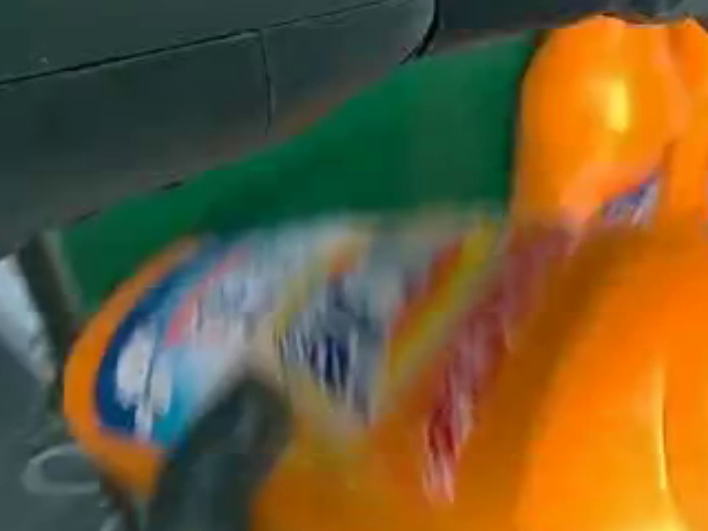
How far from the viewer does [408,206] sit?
16.29 inches

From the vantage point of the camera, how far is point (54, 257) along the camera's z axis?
30.3 cm

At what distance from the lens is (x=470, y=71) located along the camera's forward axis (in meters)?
0.402

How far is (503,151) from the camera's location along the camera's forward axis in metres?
0.445

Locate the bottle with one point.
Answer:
(600, 419)

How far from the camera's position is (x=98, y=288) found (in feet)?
1.036
